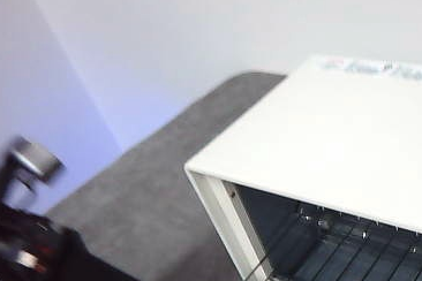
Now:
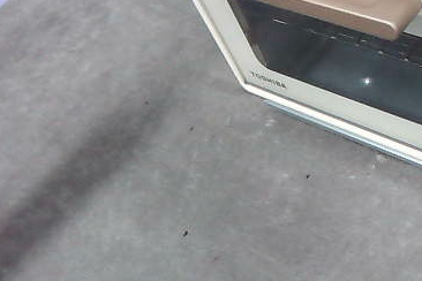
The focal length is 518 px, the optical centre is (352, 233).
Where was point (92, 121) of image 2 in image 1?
out of view
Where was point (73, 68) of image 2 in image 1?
hidden
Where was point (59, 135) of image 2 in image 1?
out of view
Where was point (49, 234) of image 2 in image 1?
out of view
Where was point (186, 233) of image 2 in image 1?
out of view
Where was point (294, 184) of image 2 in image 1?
out of view
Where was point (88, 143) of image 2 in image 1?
out of view
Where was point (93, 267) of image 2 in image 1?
out of view
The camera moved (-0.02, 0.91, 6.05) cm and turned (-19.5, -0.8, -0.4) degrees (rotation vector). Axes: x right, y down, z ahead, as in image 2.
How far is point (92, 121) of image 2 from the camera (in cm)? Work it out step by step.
In image 1: out of view, so can't triangulate
Depth by eye ≈ 56.9 cm
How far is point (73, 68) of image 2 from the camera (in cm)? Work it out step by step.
In image 1: hidden, so can't triangulate
Depth by eye ≈ 62.0 cm
